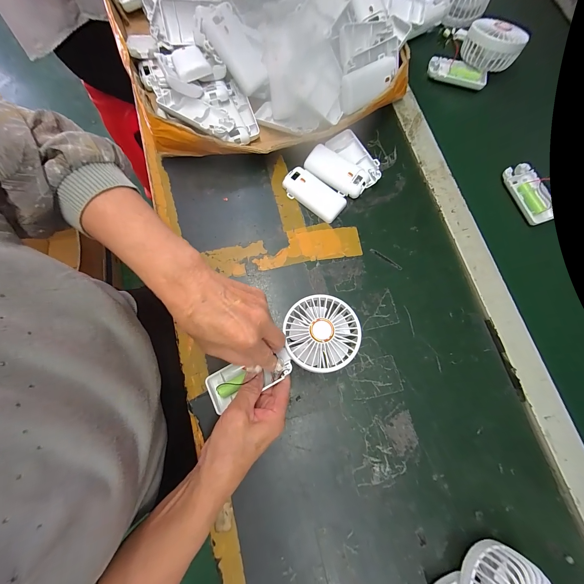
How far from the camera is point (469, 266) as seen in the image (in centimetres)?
35.2

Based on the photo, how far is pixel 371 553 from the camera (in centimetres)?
27.8

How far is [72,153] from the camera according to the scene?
0.22 m

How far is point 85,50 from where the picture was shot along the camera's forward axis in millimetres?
619

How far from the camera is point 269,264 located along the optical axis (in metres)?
0.35

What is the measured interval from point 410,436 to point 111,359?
0.34 meters

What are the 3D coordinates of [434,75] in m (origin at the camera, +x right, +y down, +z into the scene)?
(0.236, -0.359, 0.425)

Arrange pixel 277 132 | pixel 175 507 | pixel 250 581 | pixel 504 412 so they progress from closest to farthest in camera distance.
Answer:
pixel 175 507, pixel 250 581, pixel 504 412, pixel 277 132

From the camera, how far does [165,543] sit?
0.22 meters

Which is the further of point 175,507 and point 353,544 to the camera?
point 353,544

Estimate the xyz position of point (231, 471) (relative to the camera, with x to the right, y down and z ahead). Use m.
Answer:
(-0.053, 0.157, 0.225)

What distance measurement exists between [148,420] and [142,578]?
0.12m

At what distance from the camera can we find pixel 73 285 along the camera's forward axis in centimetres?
21.5

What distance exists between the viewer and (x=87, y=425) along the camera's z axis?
0.20 meters

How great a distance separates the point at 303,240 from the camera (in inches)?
14.32

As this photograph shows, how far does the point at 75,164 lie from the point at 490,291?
0.48 meters

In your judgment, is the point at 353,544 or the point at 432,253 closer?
the point at 353,544

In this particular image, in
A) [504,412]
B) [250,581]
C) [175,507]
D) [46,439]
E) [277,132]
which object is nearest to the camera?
[46,439]

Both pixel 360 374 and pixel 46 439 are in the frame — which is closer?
pixel 46 439

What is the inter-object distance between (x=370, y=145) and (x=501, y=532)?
20.66 inches

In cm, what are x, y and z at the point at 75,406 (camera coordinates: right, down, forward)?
(-16.4, 8.7, 19.4)

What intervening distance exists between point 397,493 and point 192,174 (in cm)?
49.4

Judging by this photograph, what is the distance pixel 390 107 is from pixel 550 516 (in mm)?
583
